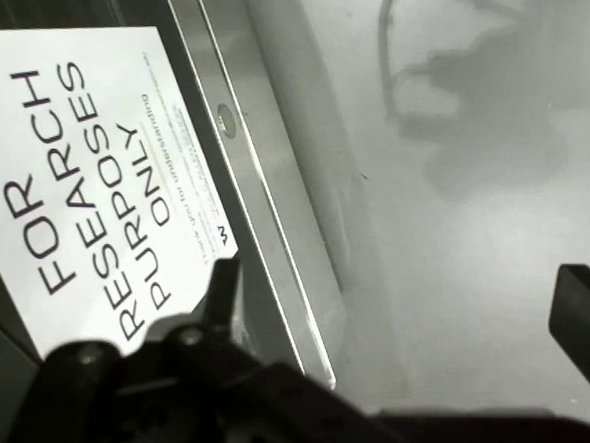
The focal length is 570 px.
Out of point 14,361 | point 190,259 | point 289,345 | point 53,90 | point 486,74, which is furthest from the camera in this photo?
point 486,74

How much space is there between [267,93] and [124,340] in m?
0.557

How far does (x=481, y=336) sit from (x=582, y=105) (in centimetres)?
40.6

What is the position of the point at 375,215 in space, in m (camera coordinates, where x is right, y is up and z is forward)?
(0.133, 0.010, 0.951)

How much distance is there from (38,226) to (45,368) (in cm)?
21.2

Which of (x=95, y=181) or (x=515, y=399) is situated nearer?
(x=95, y=181)

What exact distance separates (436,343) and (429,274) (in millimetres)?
132

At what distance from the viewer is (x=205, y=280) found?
0.461 metres

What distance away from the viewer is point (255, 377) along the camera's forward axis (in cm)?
9.6

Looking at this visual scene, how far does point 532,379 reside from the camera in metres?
0.987

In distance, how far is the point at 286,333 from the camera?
0.627 m

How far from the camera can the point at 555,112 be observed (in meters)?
0.839

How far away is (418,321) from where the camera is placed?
3.282ft

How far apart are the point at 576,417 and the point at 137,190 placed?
2.989 feet

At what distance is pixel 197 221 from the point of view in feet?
1.576

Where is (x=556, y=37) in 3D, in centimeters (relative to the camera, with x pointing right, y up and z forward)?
(36.5, 25.7, 80.5)

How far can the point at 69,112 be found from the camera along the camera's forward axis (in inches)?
13.74

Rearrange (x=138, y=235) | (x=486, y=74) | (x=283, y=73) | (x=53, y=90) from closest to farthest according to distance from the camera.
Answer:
(x=53, y=90) < (x=138, y=235) < (x=486, y=74) < (x=283, y=73)

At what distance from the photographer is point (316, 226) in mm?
950

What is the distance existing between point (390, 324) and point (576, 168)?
1.289 feet

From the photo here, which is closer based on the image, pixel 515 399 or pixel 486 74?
pixel 486 74

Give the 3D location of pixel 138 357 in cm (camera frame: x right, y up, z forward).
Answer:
(-3.2, -2.8, 11.7)

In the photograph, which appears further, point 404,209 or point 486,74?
point 404,209
